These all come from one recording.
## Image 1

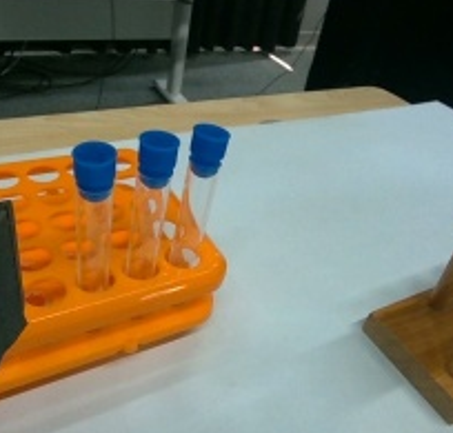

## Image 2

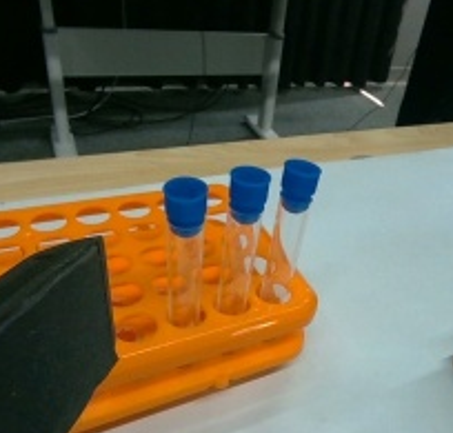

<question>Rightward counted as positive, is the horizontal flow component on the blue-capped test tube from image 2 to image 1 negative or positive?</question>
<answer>negative</answer>
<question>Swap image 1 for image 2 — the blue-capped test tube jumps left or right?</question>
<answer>right</answer>
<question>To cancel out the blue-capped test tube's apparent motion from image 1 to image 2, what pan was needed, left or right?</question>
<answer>right</answer>
